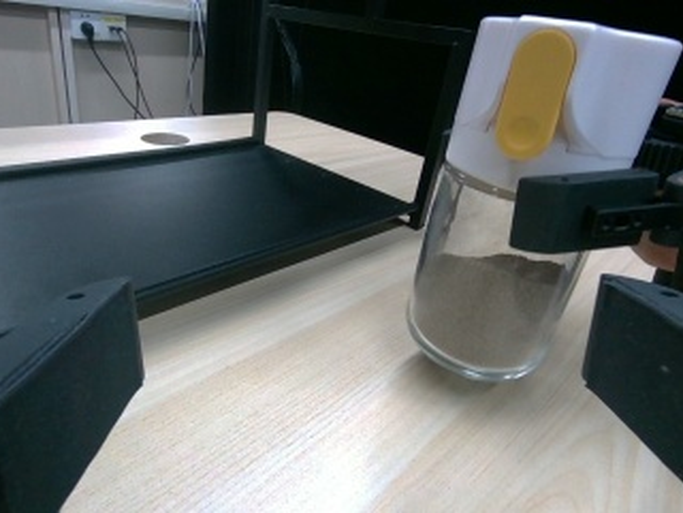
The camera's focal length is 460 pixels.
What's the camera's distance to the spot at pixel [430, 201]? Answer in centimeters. 36.2 cm
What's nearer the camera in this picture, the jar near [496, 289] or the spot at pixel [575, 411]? the jar near [496, 289]
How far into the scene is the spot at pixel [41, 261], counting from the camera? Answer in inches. 9.4 in
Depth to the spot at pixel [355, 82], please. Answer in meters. 1.314 m
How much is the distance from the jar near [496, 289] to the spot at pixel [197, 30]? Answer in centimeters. 174.8 cm
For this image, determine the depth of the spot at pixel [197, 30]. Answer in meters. 1.612 m
